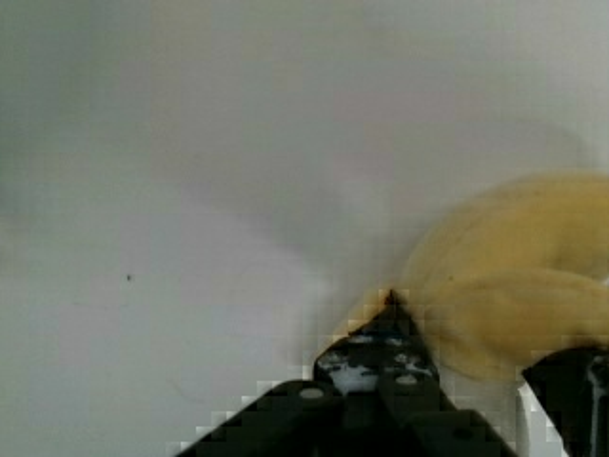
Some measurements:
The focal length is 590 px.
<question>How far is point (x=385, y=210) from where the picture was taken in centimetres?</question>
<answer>17.9</answer>
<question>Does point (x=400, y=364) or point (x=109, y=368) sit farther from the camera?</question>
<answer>point (x=109, y=368)</answer>
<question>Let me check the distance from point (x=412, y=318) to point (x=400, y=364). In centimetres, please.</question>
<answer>3.2</answer>
